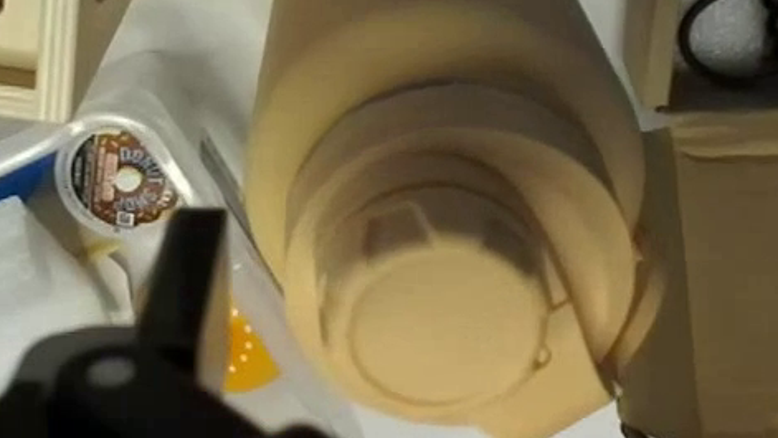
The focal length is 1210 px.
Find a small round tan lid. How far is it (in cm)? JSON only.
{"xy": [433, 293], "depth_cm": 21.0}
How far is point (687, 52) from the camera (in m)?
0.452
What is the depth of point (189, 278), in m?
0.135
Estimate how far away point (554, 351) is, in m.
0.235
